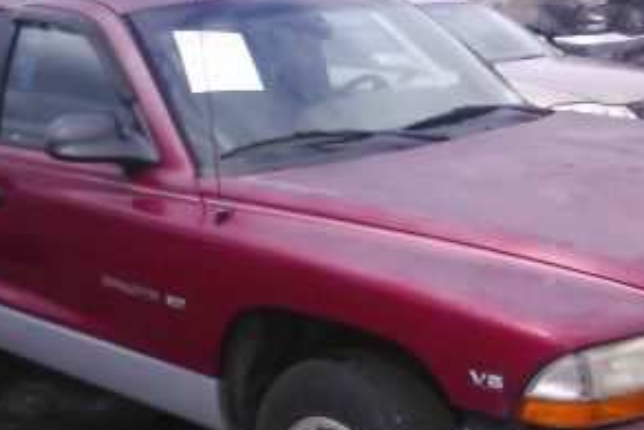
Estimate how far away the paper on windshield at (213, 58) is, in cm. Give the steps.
Endpoints: (174, 31), (264, 89)
Actual size ≈ 36.0 cm
Apparent size = √((264 - 174)² + (89 - 31)²) = 107 px
Focal length ≈ 1250 px
Depth = focal length · actual size / apparent size = 1250 · 36.0 / 107 = 420.6 cm
